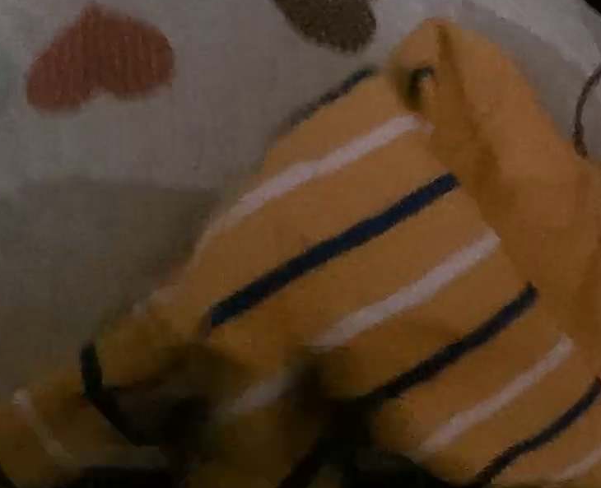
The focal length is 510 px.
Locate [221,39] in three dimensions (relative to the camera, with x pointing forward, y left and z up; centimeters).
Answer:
(21.3, 3.4, 9.2)

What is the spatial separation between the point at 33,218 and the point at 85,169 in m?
0.03

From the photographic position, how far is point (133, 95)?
0.631 feet

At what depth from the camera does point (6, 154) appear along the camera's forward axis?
0.552 ft

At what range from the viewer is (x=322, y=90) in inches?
8.45

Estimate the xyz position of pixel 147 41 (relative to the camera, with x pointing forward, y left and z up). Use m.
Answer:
(0.204, 0.066, 0.089)

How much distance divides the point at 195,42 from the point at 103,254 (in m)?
0.11

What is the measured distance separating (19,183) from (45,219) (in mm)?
19

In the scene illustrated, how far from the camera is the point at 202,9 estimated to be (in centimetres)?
21.8

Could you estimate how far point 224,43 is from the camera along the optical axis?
0.698 feet

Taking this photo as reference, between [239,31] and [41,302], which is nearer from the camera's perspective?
[41,302]

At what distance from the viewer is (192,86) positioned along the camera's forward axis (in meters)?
0.20

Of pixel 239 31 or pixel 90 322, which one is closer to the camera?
pixel 90 322

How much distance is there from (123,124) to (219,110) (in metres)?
0.04

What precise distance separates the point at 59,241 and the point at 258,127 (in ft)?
0.29

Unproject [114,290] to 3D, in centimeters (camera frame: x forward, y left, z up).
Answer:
(16.0, 6.2, -1.6)

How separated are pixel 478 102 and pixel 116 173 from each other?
0.14 m

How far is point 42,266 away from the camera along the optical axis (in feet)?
0.51

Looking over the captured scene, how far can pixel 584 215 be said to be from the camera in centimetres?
19.9

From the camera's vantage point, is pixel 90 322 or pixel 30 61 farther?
pixel 30 61

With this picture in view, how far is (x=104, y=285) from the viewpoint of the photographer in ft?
0.53
